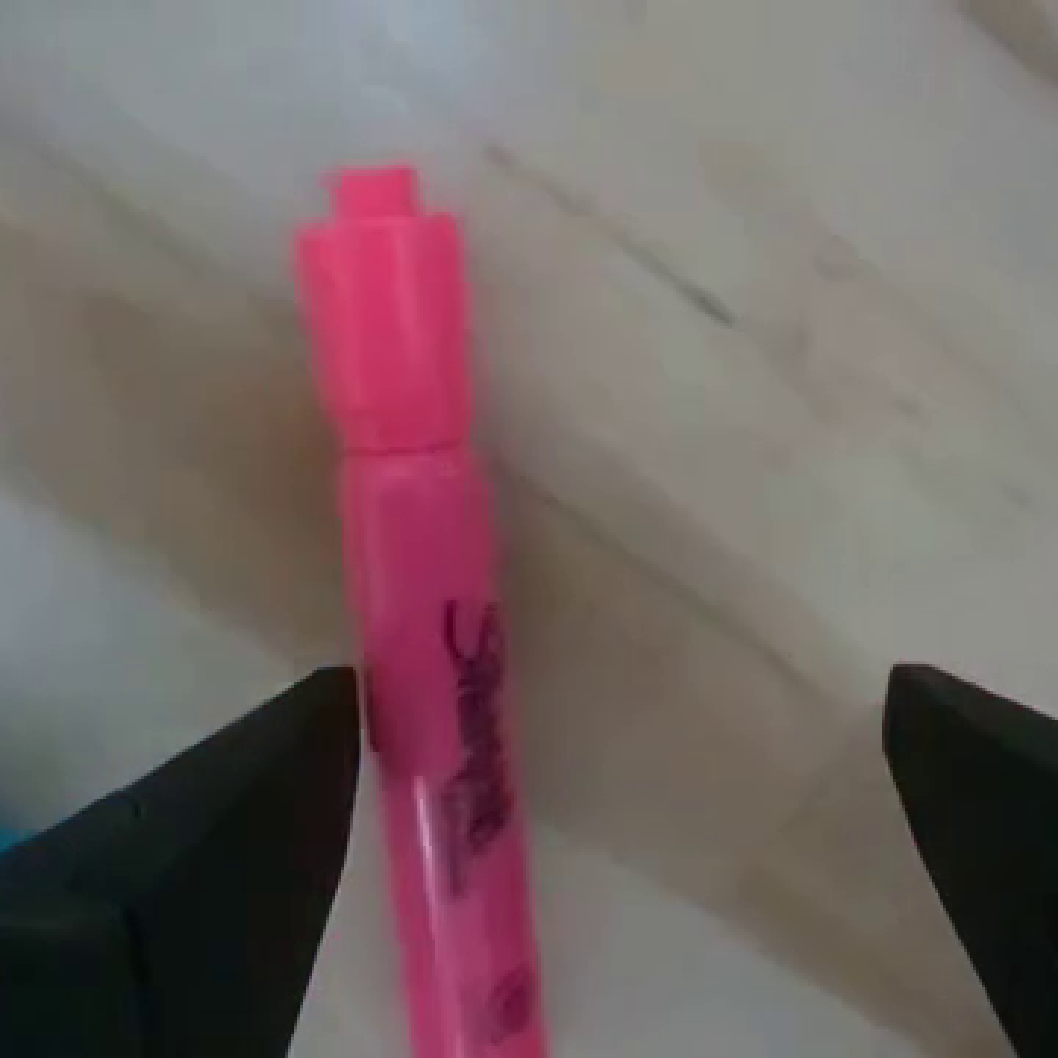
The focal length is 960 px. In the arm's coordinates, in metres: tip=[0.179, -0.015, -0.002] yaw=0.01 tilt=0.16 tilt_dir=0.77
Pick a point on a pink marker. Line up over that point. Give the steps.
Pink marker: pixel (418, 615)
Spot straight below the gripper: (599, 648)
Offset right in the picture ~ -0.023 m
Offset up in the picture ~ 0.011 m
Picture right, in the arm's axes = (cos(yaw), sin(yaw)) = (cos(0.01), sin(0.01)) = (1.000, 0.010)
Picture up, in the arm's axes = (-sin(yaw), cos(yaw)) = (-0.010, 1.000)
Move = offset right * picture right + offset up * picture up = -0.023 * (1.000, 0.010) + 0.011 * (-0.010, 1.000) = (-0.023, 0.011) m
New position = tip + move = (0.179, -0.015) + (-0.023, 0.011) = (0.156, -0.004) m
Distance to move = sqrt((-0.023)**2 + 0.011**2) = 0.025 m
Already lined up (within 0.02 m)? 0.025 >= 0.02, so no
